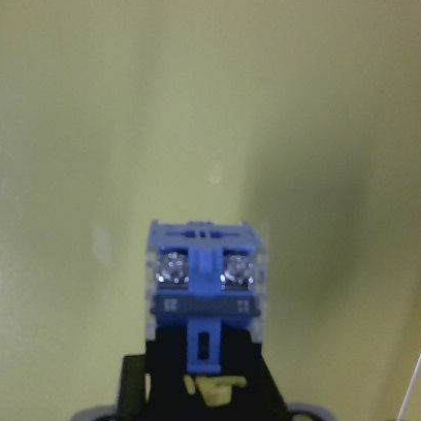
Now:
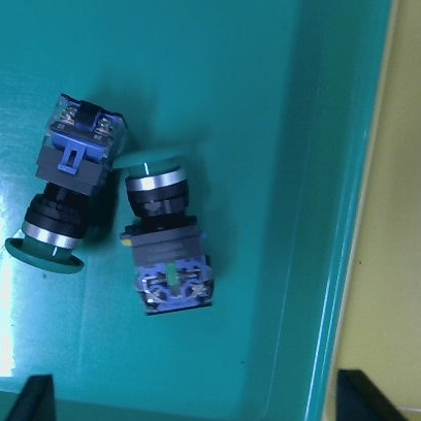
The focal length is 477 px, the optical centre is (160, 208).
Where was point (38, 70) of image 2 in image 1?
out of view
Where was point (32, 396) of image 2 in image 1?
on the gripper
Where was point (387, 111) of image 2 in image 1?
out of view
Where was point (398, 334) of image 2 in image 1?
[9, 350]
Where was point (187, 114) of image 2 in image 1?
out of view
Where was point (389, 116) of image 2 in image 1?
out of view
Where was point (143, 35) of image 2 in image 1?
out of view
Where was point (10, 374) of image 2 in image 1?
out of view
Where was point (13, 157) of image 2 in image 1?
out of view
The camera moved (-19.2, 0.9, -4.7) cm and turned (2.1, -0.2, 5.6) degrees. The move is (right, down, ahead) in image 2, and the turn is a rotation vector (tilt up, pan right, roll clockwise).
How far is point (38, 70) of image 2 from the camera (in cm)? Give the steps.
Match in image 1: out of view, so can't triangulate
Depth by eye ~ 24.2 cm
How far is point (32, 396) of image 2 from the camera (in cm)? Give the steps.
Match in image 1: it moves with the camera, so can't triangulate
Depth by eye ~ 13.1 cm
